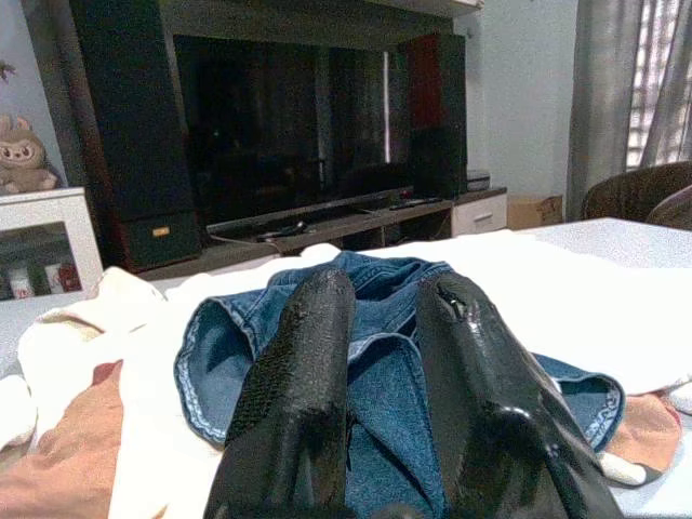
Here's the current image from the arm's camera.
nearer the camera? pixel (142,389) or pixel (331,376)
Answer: pixel (331,376)
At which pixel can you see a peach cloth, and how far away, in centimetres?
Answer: (54,476), 23.9 cm
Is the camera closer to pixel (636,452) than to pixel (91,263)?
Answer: Yes.
